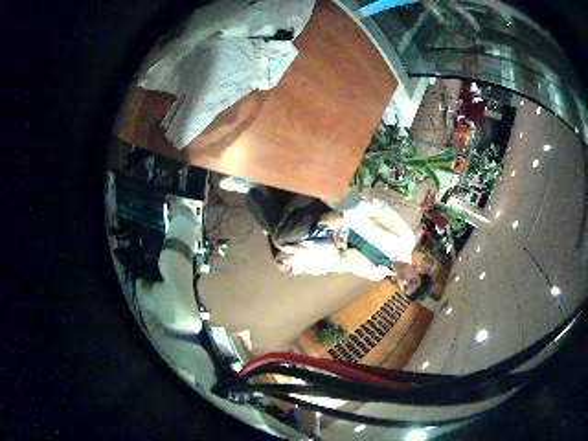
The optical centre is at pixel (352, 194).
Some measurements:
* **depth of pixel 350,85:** 376 mm
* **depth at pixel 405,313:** 3748 mm
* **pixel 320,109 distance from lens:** 356 mm
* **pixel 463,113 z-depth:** 2566 mm
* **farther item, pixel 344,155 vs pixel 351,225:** Pixel 351,225
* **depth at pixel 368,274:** 831 mm
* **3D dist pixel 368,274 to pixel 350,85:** 1004 mm
